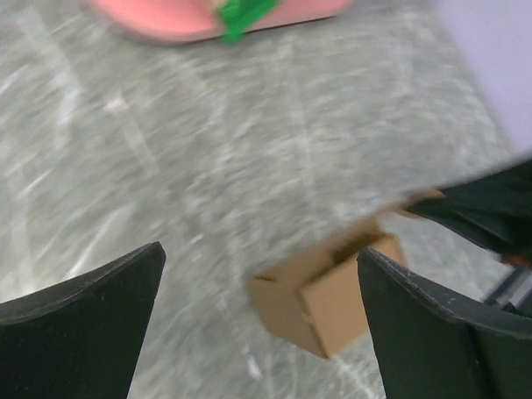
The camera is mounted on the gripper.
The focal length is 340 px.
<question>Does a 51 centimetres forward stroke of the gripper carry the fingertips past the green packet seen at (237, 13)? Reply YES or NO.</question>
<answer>YES.</answer>
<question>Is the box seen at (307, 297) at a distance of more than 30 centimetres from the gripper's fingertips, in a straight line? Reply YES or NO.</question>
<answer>NO.</answer>
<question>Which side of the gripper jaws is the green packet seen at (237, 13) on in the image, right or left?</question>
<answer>Left.</answer>
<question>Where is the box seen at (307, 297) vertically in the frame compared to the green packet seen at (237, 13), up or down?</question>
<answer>Down.</answer>
